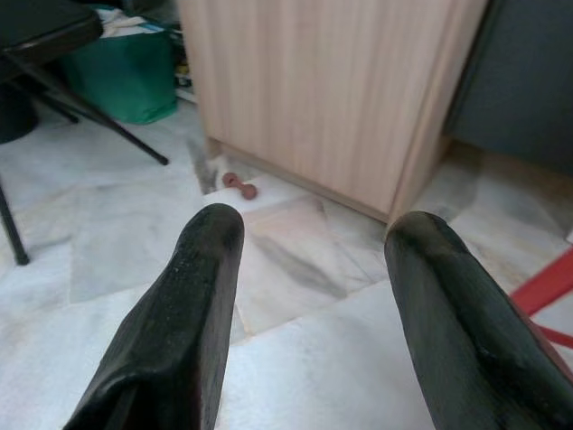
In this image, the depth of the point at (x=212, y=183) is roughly 39.9 in.
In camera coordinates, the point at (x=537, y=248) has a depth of 34.2 in.
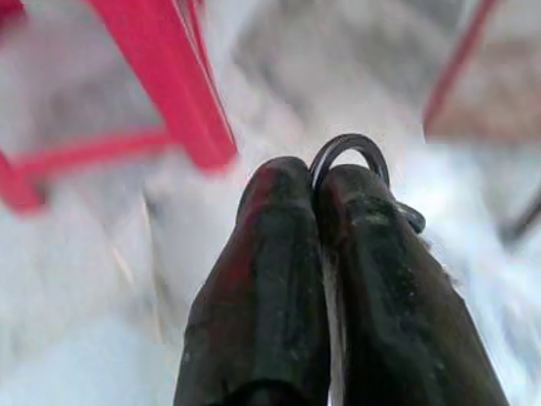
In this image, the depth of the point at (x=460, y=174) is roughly 29.0 in.
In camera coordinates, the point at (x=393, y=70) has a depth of 31.3 in.
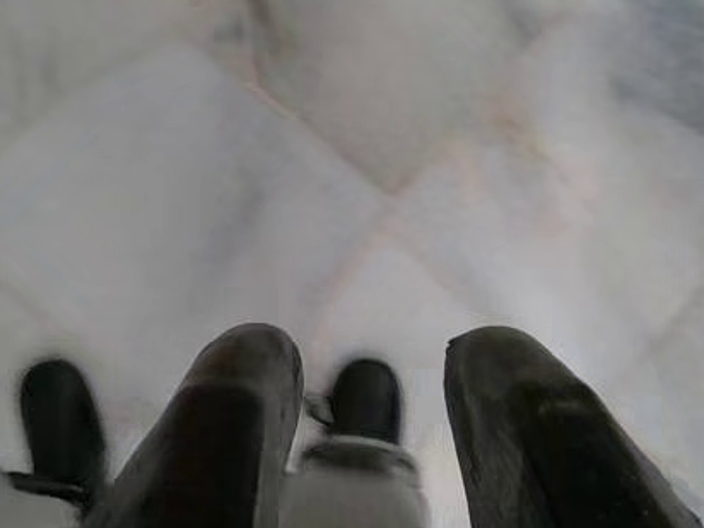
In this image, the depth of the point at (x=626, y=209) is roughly 25.7 in.
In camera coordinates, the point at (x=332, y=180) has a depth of 25.3 in.
